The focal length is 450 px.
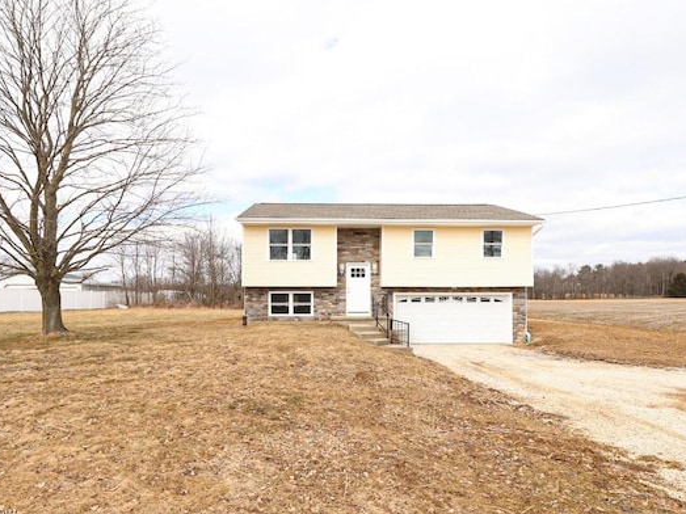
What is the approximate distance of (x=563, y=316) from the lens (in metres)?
31.2

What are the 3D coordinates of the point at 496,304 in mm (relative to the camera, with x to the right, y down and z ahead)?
(5827, 1813, 16722)

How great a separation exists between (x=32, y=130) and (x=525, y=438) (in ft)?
41.7

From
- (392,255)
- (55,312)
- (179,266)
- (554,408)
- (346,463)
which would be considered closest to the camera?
(346,463)

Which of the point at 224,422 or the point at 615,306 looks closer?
the point at 224,422

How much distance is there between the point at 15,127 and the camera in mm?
11247

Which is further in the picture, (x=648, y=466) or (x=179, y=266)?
(x=179, y=266)

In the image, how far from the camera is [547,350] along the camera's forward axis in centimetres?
1492

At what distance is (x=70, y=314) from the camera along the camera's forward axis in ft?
95.3

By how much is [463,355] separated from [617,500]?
948 centimetres

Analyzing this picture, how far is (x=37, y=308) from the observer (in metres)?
33.0

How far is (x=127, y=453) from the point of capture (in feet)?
15.4

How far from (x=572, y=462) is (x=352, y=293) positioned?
39.9ft

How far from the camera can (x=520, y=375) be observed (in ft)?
34.7

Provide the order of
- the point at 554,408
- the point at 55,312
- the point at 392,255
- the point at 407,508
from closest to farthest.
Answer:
1. the point at 407,508
2. the point at 554,408
3. the point at 55,312
4. the point at 392,255

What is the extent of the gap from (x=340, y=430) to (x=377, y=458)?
2.95 feet

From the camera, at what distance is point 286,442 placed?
16.7 feet

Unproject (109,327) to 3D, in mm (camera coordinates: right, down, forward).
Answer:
(-8071, 2428, 15950)

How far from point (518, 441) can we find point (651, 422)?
9.17ft

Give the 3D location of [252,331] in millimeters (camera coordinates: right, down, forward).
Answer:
(-2643, 2176, 13330)

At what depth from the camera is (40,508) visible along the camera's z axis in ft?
12.1

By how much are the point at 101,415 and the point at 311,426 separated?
2.59 meters

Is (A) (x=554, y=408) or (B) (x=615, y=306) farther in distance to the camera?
(B) (x=615, y=306)
